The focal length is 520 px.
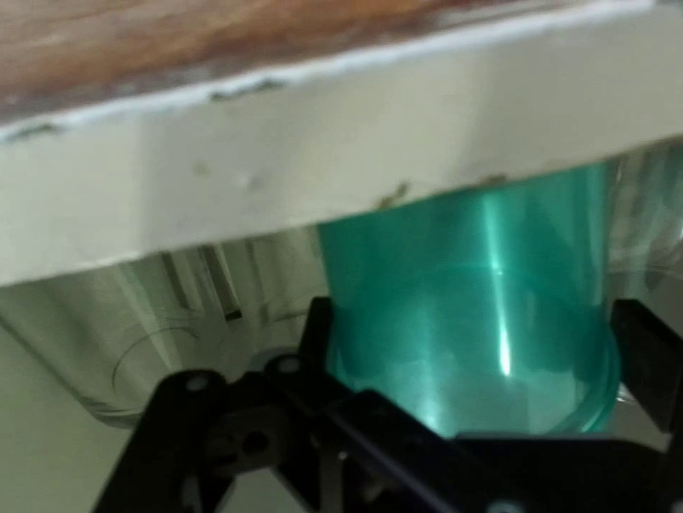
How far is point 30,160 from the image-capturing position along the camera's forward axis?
66 mm

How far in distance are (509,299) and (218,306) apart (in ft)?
0.56

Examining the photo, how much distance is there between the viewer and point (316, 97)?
6.4cm

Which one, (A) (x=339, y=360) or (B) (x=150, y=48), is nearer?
(B) (x=150, y=48)

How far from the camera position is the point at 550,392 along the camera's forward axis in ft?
0.45

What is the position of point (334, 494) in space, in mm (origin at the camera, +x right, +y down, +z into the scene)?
(-1, 46, 100)

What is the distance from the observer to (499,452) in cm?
9.0

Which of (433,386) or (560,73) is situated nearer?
(560,73)

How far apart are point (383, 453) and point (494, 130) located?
0.05 meters

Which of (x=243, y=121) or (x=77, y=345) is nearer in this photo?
(x=243, y=121)

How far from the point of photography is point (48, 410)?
22.0 cm

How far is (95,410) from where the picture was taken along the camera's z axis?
0.735 feet

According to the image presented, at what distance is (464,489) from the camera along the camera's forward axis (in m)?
0.07

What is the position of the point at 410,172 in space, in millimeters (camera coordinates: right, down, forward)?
(9, -11, 70)

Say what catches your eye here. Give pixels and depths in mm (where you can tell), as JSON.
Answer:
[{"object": "clear glass", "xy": [125, 334]}, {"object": "teal tumbler", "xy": [476, 278], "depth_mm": 129}]

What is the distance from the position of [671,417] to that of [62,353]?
8.21 inches

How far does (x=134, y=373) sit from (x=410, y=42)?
0.664 ft

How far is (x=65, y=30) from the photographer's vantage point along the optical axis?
0.12m
